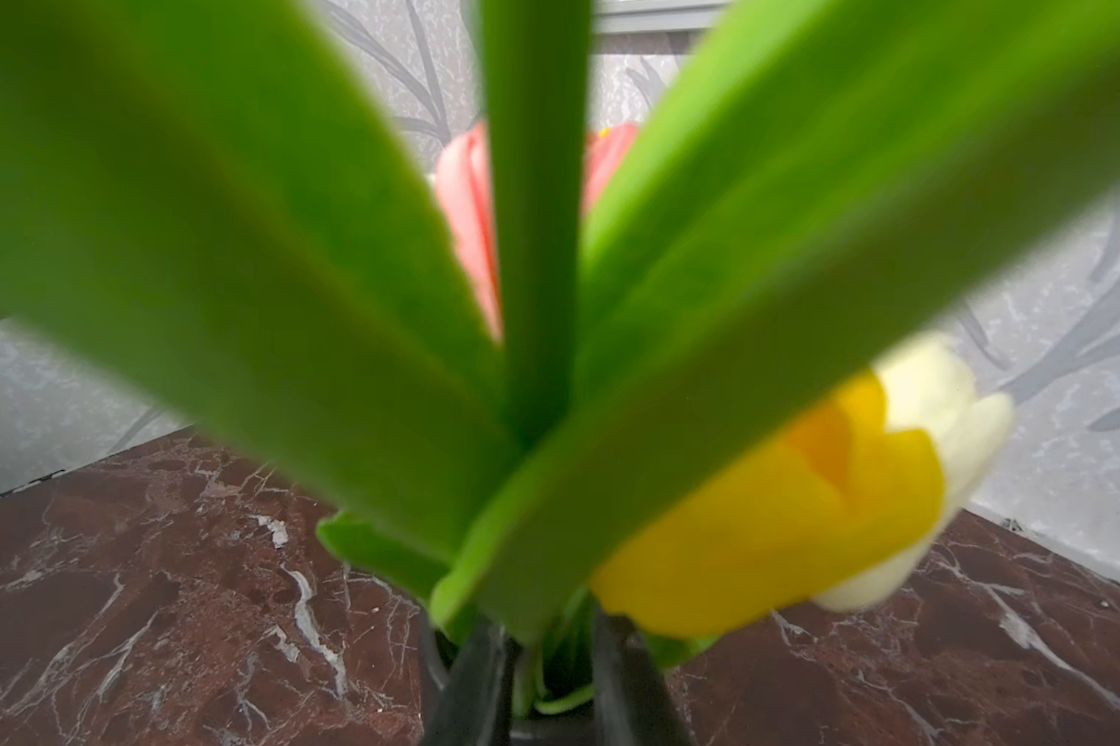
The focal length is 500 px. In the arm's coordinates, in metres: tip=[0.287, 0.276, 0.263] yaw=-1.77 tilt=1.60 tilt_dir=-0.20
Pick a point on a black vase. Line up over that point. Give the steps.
Black vase: pixel (548, 739)
Where the gripper would land: (541, 612)
Error right in the image: about 0.000 m
Error up in the image: about 0.003 m
Image right, in the arm's axes = (cos(yaw), sin(yaw)) = (cos(-1.77), sin(-1.77)) = (-0.198, -0.980)
Image up, in the arm's axes = (-sin(yaw), cos(yaw)) = (0.980, -0.198)
Move = error right * image right + error up * image up = 0.000 * (-0.198, -0.980) + 0.003 * (0.980, -0.198) = (0.003, -0.001) m
New position = tip + move = (0.287, 0.276) + (0.003, -0.001) = (0.290, 0.275) m
Length of the move = sqrt(0.003^2 + (-0.001)^2) = 0.003 m
Lined up before moving (within 0.02 m)? 0.003 < 0.02, so yes
